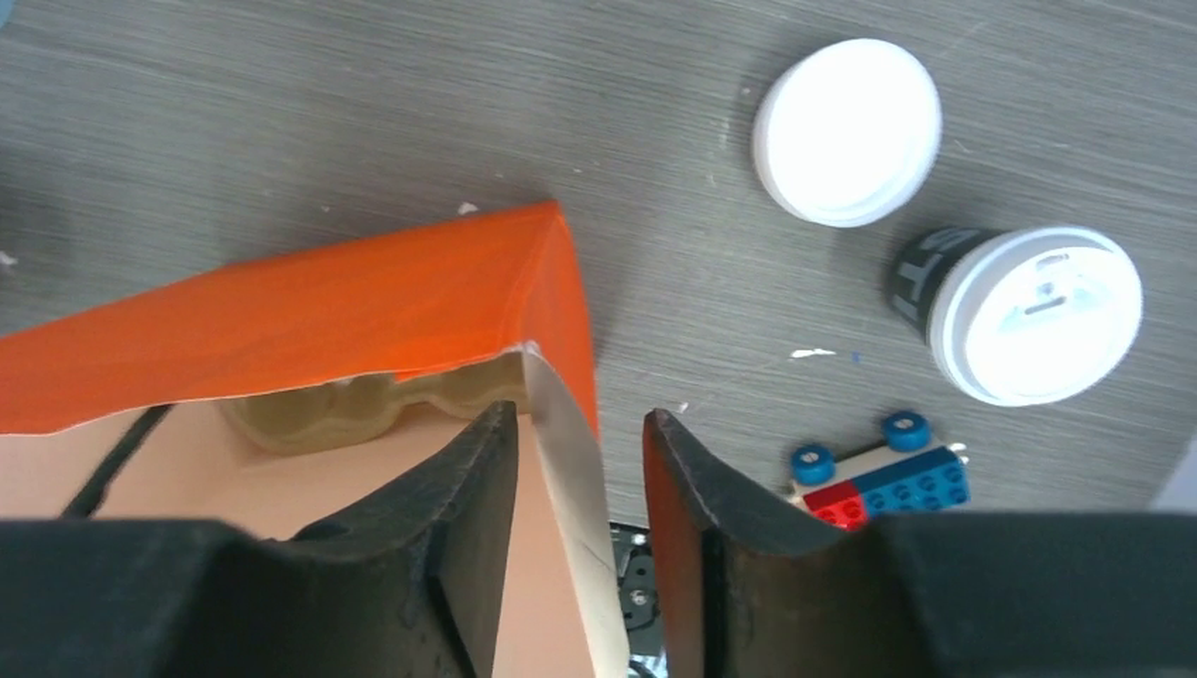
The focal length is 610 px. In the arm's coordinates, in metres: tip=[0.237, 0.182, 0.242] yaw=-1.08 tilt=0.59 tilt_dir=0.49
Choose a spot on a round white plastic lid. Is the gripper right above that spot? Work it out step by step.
Round white plastic lid: pixel (846, 134)
Going straight down, the gripper lands at: (578, 420)
Error right in the image: about 0.140 m
Error up in the image: about 0.077 m
Image right, in the arm's axes = (cos(yaw), sin(yaw)) = (cos(-1.08), sin(-1.08)) = (0.471, -0.882)
Image up, in the arm's axes = (-sin(yaw), cos(yaw)) = (0.882, 0.471)
Move = error right * image right + error up * image up = 0.140 * (0.471, -0.882) + 0.077 * (0.882, 0.471) = (0.134, -0.087) m
Goal = tip + move = (0.237, 0.182) + (0.134, -0.087) = (0.371, 0.095) m
Distance to move = sqrt(0.134^2 + (-0.087)^2) = 0.160 m
Lined up (within 0.02 m)? 0.160 >= 0.02, so no
